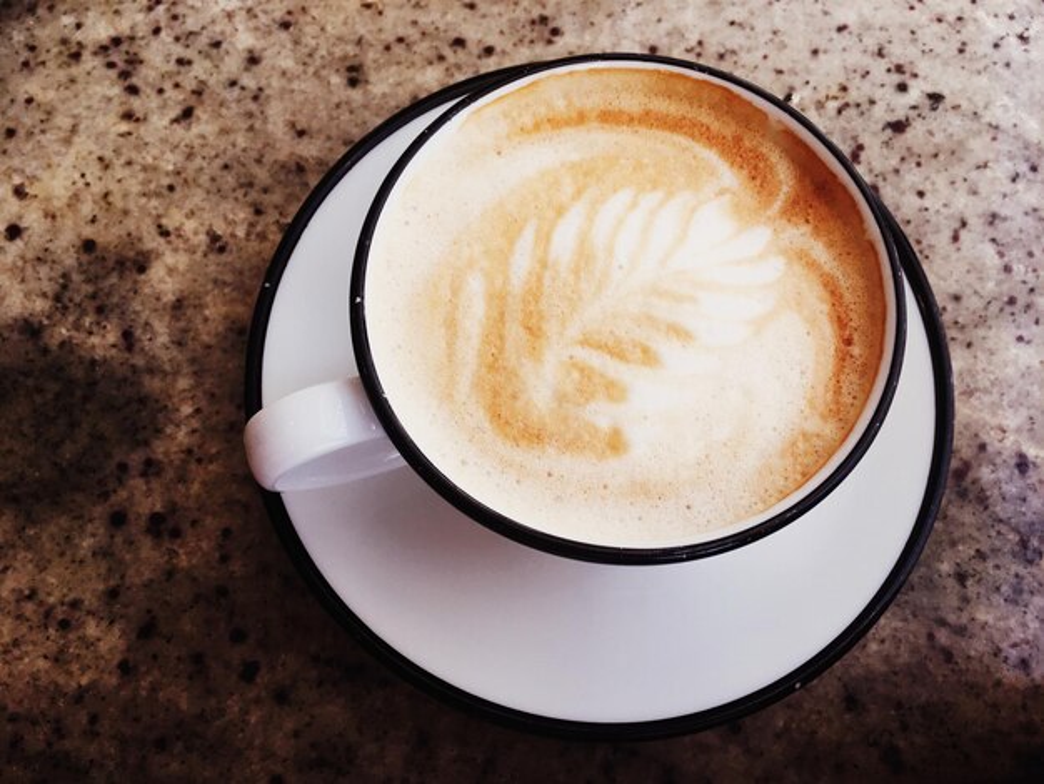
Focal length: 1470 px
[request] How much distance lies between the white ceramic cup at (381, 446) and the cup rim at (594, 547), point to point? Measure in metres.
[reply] Looks like 0.05 m.
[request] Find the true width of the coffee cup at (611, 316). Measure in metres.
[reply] Just about 0.10 m.
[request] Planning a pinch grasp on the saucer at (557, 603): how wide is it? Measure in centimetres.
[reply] That'd be about 14 cm.
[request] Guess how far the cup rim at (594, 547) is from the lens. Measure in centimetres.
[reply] Around 27 cm.
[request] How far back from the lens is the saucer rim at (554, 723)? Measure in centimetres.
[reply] It's 30 cm away.
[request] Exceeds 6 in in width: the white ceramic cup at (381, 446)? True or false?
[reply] false
